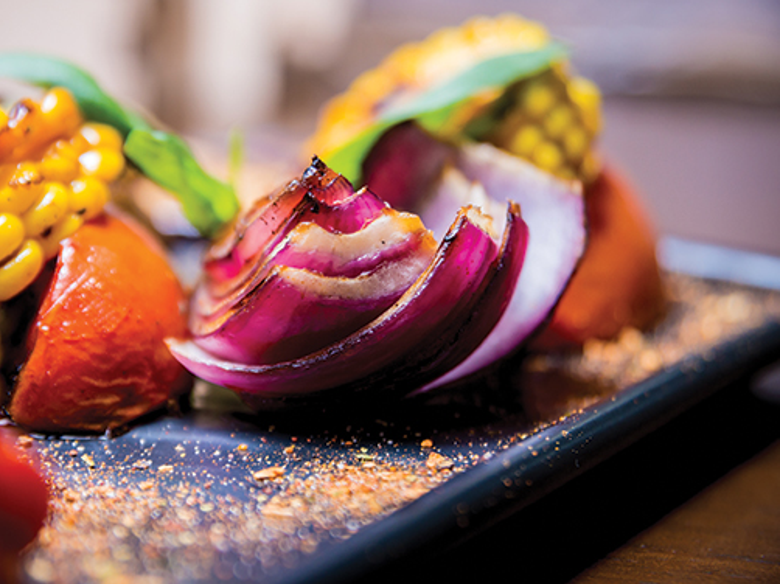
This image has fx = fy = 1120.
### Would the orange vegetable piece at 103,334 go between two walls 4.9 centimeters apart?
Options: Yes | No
Yes

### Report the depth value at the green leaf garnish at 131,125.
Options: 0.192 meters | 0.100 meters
0.192 meters

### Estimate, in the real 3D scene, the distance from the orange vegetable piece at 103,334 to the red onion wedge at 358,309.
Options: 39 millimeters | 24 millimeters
39 millimeters

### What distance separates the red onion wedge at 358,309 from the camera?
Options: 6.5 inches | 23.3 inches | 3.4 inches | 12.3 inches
6.5 inches

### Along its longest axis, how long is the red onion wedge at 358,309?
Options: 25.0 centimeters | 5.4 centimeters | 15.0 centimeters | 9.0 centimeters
5.4 centimeters

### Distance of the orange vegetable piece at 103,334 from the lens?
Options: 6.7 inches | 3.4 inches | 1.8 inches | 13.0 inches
6.7 inches

